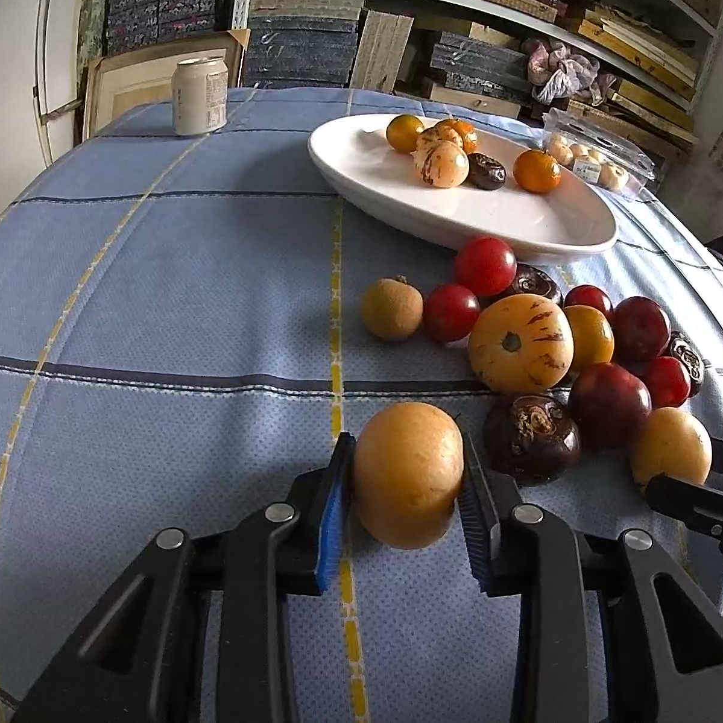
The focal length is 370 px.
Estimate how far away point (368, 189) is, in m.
0.19
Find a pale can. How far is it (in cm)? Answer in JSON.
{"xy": [198, 96], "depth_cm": 27.2}
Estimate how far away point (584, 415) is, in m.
0.14
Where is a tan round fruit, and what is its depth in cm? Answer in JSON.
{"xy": [408, 476], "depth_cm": 9.0}
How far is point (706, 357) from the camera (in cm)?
23.0
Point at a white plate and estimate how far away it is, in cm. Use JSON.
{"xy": [464, 228], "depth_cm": 18.2}
